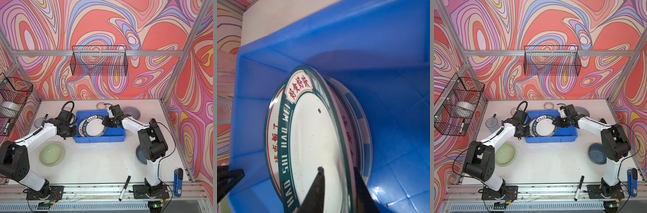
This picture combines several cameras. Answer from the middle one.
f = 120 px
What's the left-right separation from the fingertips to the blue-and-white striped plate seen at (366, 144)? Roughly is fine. 3 centimeters to the right
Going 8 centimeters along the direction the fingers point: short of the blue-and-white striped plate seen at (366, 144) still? no
